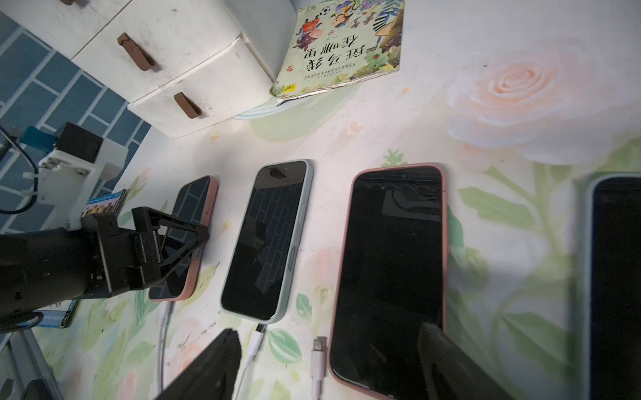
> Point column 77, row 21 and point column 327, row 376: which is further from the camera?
point column 77, row 21
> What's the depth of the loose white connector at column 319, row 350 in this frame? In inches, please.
approximately 6.5 inches
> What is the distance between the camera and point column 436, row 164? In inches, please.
approximately 6.8 inches
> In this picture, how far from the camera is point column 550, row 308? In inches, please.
approximately 4.8 inches
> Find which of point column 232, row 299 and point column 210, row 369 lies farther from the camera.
point column 232, row 299
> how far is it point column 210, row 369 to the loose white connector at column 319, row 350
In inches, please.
approximately 4.4 inches
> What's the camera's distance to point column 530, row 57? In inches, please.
approximately 7.2 inches
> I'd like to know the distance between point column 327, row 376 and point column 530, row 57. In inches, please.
approximately 11.1 inches
